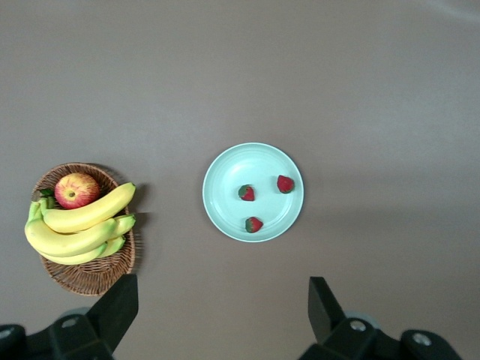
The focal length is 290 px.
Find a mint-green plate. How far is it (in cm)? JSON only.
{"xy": [256, 164], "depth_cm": 58.7}
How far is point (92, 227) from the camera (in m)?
0.527
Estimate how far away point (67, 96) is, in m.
0.593
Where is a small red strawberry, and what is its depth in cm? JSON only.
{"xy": [286, 184], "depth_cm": 56.4}
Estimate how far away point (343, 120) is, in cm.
57.6
